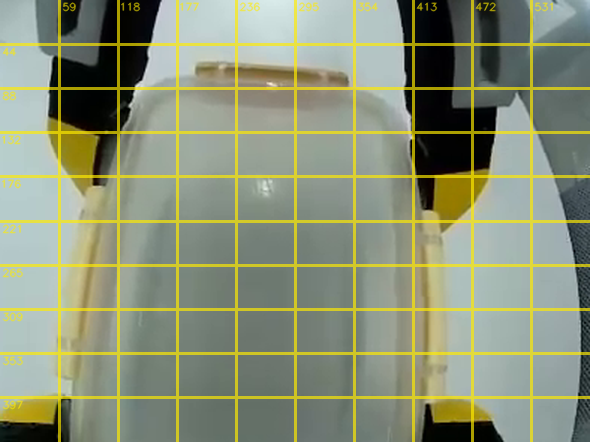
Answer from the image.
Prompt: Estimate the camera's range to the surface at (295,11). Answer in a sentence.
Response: The distance from the camera to the surface at (295,11) comes out to 25.4 cm.

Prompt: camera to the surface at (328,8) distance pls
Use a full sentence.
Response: The distance from the camera to the surface at (328,8) is 26.5 cm.

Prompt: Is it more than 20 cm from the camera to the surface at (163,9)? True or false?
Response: true

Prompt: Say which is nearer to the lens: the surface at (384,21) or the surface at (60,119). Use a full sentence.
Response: Between the surface at (384,21) and the surface at (60,119), the one more in the foreground is the surface at (60,119).

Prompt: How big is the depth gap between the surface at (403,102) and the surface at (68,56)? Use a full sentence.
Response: Depth-wise, the surface at (403,102) exceeds the surface at (68,56) by 15.5 cm.

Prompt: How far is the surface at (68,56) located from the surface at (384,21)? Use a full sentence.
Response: In the real scene, the surface at (68,56) and the surface at (384,21) are separated by 30.3 cm, point to point.

